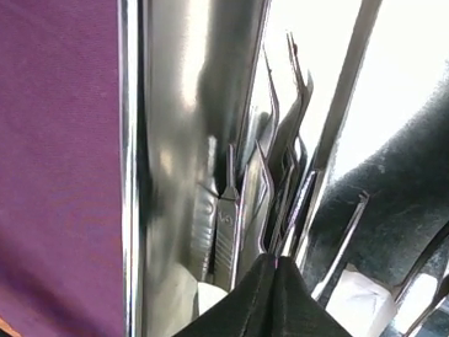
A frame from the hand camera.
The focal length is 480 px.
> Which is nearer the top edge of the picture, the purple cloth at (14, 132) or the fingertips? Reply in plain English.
The purple cloth at (14, 132) is nearer the top of the picture than the fingertips.
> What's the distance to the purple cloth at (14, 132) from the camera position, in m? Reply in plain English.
Estimated at 0.194 meters.
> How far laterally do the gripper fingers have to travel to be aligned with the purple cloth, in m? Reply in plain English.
From here, 0.109 meters to the left.
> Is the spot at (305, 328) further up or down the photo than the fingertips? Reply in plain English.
The spot at (305, 328) is further down in the photo.
